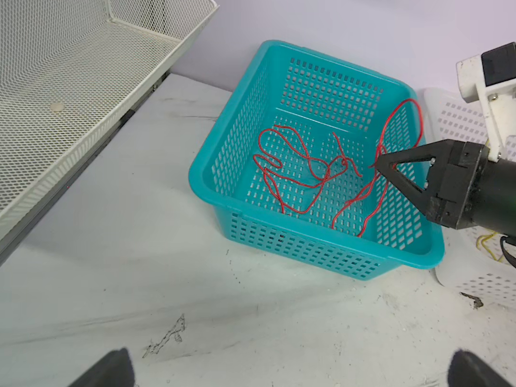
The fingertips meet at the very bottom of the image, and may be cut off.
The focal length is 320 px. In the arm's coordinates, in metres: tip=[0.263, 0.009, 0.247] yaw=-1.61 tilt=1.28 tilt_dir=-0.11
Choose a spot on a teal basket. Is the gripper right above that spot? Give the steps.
Teal basket: at (320, 260)
Spot straight below the gripper: below the picture
Offset right in the picture: about 0.082 m
Offset up in the picture: about 0.179 m
Picture right, in the arm's axes = (cos(yaw), sin(yaw)) = (cos(-1.61), sin(-1.61)) = (-0.039, -0.999)
Picture up, in the arm's axes = (-sin(yaw), cos(yaw)) = (0.999, -0.039)
Move = offset right * picture right + offset up * picture up = 0.082 * (-0.039, -0.999) + 0.179 * (0.999, -0.039) = (0.176, -0.089) m
Target = tip + move = (0.263, 0.009) + (0.176, -0.089) = (0.439, -0.080) m
Distance to move = sqrt(0.176^2 + (-0.089)^2) = 0.197 m
Lined up (within 0.02 m)? 0.197 >= 0.02, so no
